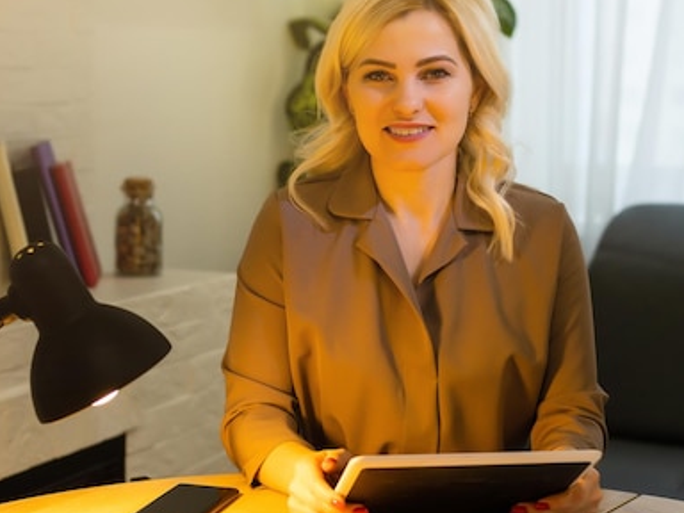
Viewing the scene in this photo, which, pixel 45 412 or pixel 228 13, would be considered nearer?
pixel 45 412

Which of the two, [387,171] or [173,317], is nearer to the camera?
[387,171]

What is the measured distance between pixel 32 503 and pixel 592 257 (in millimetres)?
1977

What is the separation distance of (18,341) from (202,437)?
0.64m

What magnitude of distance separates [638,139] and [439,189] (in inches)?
64.3

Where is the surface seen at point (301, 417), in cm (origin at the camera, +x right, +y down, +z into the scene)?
(-6, 23, 203)

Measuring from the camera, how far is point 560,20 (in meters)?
3.66

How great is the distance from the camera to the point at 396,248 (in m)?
1.98

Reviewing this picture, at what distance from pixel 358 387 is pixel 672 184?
1808mm

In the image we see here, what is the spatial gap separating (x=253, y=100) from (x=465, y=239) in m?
1.82

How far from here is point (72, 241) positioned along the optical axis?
297cm

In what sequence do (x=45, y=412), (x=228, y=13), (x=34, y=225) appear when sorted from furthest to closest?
(x=228, y=13) > (x=34, y=225) > (x=45, y=412)

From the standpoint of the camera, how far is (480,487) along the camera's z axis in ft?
5.33

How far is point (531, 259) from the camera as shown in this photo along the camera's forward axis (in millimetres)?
2002

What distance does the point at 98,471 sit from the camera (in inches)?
114

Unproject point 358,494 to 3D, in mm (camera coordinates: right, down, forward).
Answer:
(19, 271, 1635)

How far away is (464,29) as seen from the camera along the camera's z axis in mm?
2002

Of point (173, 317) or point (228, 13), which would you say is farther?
point (228, 13)

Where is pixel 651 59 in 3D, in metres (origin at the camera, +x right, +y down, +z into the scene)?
(0.76, -0.49, 3.53)

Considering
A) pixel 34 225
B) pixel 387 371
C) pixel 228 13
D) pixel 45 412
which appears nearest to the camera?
pixel 45 412

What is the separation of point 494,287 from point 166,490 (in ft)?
1.71

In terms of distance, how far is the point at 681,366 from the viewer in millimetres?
3124

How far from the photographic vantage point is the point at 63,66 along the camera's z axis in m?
3.08
